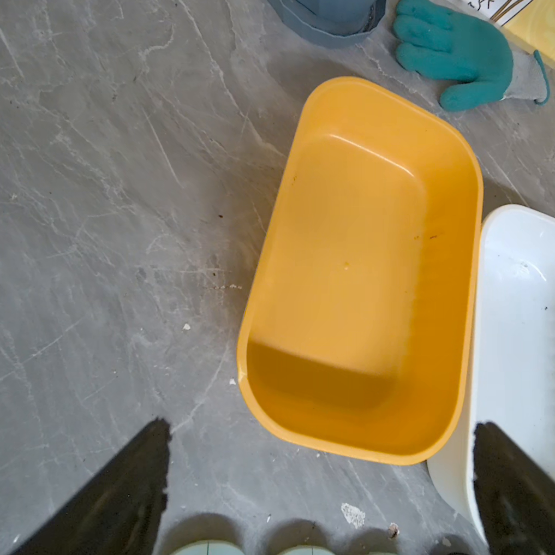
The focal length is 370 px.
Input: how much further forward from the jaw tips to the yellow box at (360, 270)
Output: About 209 millimeters along the axis.
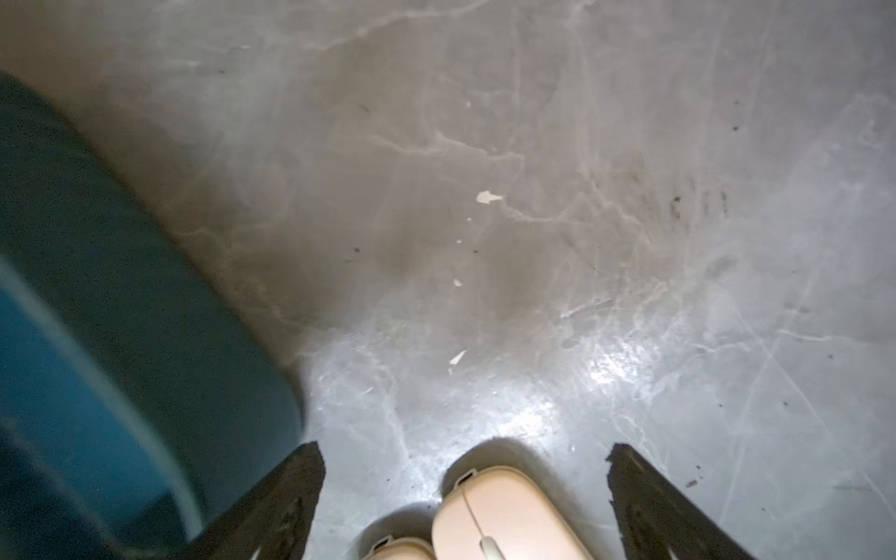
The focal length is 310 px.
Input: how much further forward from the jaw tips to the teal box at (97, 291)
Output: About 18 millimeters along the axis.
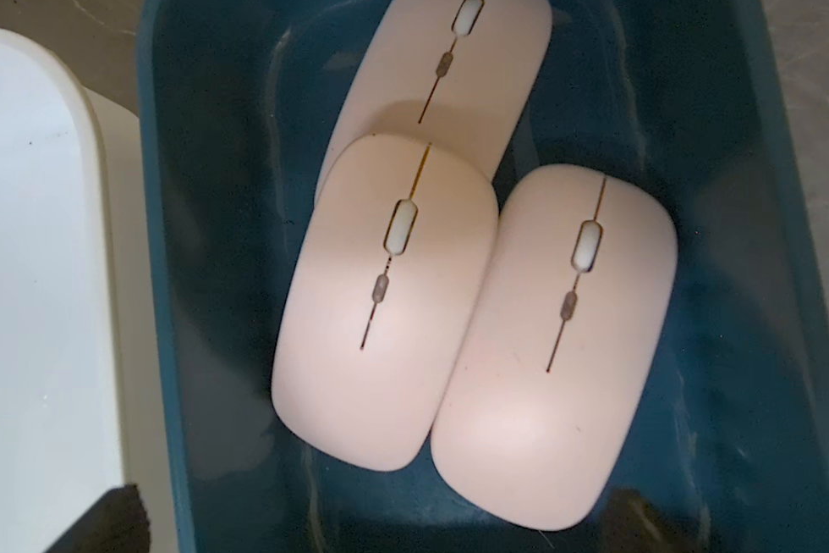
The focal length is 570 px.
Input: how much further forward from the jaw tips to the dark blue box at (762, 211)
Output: About 61 millimeters along the axis.
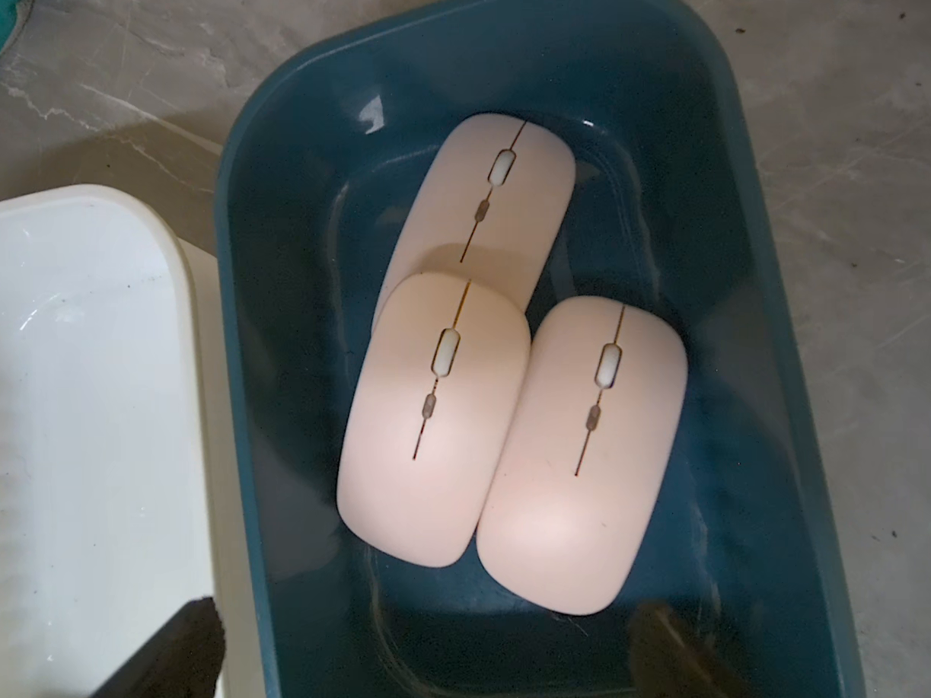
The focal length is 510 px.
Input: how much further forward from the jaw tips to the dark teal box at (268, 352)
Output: About 99 millimeters along the axis.
